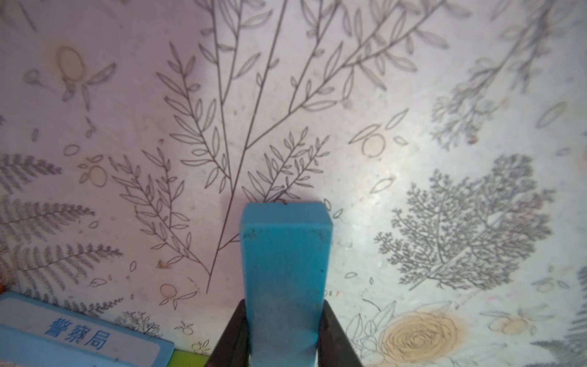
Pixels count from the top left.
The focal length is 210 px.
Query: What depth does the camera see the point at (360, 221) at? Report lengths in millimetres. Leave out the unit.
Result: 77
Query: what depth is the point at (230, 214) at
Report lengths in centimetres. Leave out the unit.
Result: 7.8
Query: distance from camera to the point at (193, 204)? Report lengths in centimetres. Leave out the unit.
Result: 7.6
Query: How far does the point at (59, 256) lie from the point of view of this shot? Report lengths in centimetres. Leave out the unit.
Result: 8.8
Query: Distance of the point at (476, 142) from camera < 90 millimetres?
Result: Yes.
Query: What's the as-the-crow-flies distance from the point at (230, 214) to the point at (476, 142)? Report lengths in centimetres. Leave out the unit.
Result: 8.5
